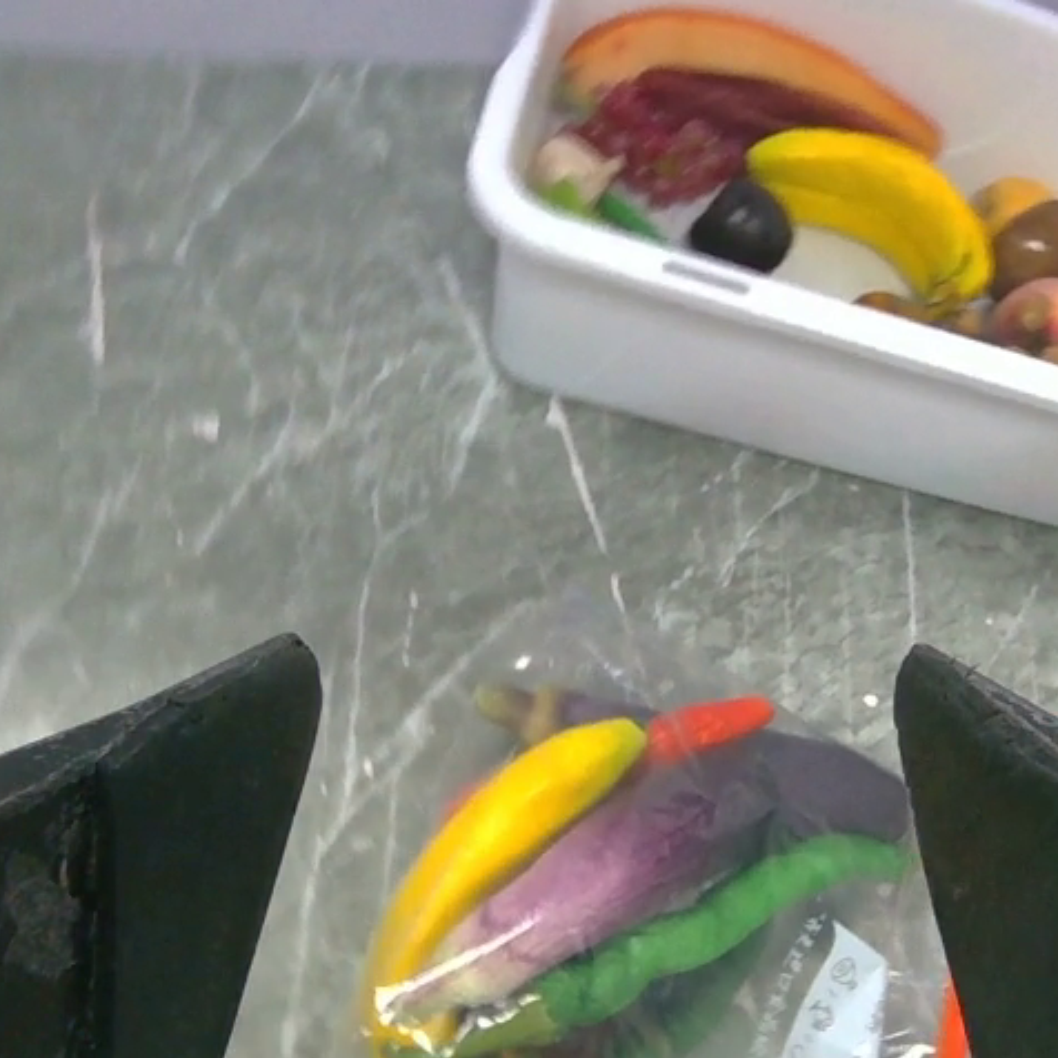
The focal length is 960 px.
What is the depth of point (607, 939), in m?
0.324
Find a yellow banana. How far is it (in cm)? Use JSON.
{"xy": [870, 190], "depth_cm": 61.4}
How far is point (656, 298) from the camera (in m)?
0.428
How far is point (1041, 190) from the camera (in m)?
0.654
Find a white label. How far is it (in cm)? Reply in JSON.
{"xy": [843, 1001], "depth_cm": 37.5}
